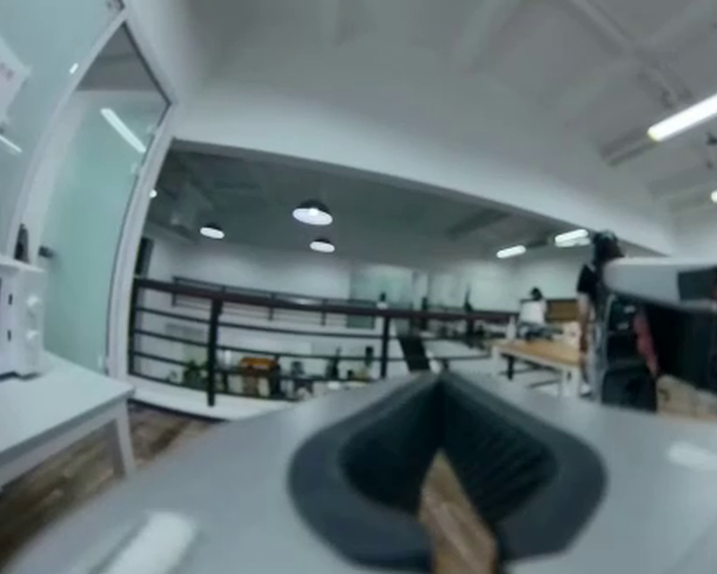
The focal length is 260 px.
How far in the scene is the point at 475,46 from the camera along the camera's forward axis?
1.85 metres

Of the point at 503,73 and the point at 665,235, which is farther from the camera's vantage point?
the point at 665,235

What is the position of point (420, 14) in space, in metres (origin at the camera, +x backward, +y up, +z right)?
(-1.694, 2.623, 0.406)

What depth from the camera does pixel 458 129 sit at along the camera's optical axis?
2.25 metres

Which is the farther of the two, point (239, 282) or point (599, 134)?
point (239, 282)

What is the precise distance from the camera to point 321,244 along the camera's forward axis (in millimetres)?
6680

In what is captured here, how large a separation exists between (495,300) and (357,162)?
688.9 centimetres

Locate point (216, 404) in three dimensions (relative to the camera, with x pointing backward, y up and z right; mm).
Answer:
(-2058, -938, -1153)

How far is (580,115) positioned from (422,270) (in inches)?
217.91

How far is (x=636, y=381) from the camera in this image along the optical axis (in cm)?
73.3

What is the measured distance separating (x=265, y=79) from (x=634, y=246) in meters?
5.56

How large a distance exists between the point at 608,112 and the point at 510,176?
1940mm

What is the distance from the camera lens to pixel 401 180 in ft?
7.25

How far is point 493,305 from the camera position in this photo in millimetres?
7401

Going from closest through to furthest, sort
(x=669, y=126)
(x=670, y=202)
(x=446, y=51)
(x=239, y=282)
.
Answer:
(x=669, y=126) → (x=446, y=51) → (x=670, y=202) → (x=239, y=282)

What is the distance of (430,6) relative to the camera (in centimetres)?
156.3

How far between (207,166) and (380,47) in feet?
14.86

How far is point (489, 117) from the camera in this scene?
2316 millimetres

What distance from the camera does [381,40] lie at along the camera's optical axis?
2.14 meters

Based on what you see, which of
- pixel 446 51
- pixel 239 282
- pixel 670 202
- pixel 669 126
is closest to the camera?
pixel 669 126

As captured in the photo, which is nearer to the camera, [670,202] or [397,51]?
[397,51]

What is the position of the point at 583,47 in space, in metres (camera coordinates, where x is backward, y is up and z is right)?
(-1.319, 2.457, 2.148)

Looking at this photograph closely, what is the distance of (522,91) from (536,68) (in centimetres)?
41.4
